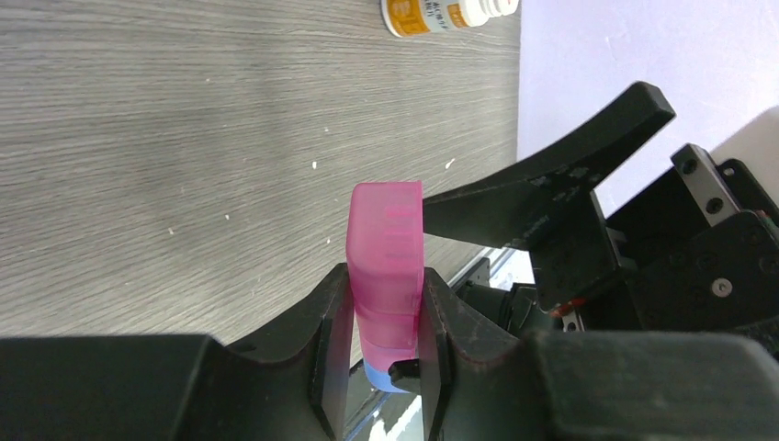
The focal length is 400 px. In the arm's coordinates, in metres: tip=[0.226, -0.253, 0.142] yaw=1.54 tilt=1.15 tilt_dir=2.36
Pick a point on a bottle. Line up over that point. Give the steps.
Bottle: pixel (385, 238)
Where the gripper would land: (187, 236)
Offset right in the image ≈ -0.026 m (as if seen from straight overhead; perspective puts the point's pixel right of the landing spot)
Offset up in the image ≈ 0.017 m
Image right, in the arm's axes = (cos(yaw), sin(yaw)) = (cos(1.54), sin(1.54)) = (0.031, 1.000)
Image up, in the arm's axes = (-sin(yaw), cos(yaw)) = (-1.000, 0.031)
Move = offset right × image right + offset up × image up = -0.026 × (0.031, 1.000) + 0.017 × (-1.000, 0.031) = (-0.018, -0.025) m
Target = tip + move = (0.226, -0.253) + (-0.018, -0.025) = (0.208, -0.278) m
Length of the move = √((-0.018)² + (-0.025)²) = 0.031 m
Lined up to begin with (within 0.02 m)? 0.031 ≥ 0.02, so no
